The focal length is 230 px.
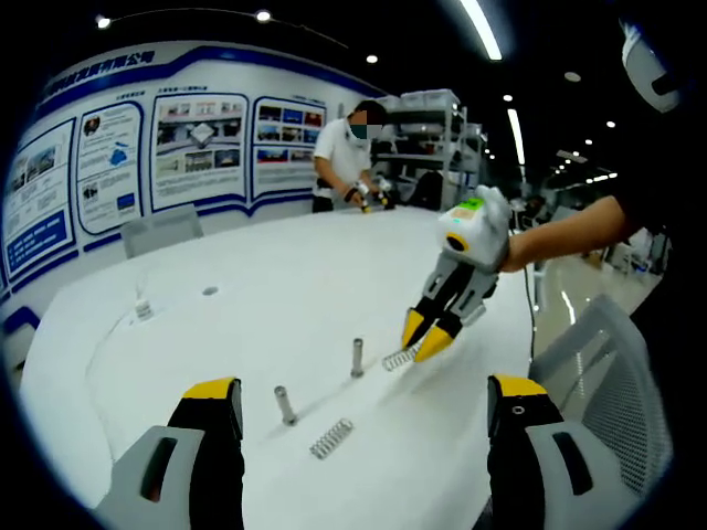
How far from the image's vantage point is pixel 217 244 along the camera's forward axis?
2.541 feet

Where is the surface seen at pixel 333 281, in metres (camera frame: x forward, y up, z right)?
(0.536, -0.024, -0.062)

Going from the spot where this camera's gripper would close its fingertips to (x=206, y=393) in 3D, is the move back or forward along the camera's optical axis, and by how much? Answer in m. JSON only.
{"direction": "back", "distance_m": 0.040}

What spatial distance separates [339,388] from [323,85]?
10.135 ft

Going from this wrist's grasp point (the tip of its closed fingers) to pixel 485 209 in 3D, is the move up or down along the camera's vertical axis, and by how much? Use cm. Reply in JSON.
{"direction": "up", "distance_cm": 11.9}

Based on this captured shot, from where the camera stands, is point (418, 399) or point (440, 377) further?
point (440, 377)

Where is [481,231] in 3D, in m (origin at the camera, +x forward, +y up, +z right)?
(0.201, 0.038, 0.115)

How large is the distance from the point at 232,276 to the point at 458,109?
2.85 meters

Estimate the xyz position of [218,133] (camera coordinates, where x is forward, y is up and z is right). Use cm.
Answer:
(156.1, 124.5, -128.5)

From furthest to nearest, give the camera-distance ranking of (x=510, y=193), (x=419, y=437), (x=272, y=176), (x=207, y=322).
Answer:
(x=510, y=193) > (x=272, y=176) > (x=207, y=322) > (x=419, y=437)

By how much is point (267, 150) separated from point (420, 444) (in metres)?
2.53

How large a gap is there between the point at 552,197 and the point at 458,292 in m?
5.40

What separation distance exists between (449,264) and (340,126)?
4.724 ft

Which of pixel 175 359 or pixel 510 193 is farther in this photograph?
pixel 510 193

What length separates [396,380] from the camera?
277 millimetres

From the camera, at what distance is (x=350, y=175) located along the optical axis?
57.98 inches

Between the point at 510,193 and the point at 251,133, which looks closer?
the point at 251,133

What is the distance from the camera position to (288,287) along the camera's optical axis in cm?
49.7

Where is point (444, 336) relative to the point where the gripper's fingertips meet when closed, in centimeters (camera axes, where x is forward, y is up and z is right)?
(11.7, -1.2, 8.7)

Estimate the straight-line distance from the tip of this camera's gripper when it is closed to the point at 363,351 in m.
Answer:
0.22

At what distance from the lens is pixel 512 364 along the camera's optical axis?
0.941 ft

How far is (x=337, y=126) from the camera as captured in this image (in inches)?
52.16

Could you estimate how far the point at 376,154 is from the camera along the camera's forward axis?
2.36m

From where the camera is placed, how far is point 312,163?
2518 millimetres

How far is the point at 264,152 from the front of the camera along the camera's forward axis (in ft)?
6.62

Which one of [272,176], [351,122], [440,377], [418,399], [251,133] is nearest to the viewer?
[418,399]

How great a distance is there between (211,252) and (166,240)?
0.37 meters
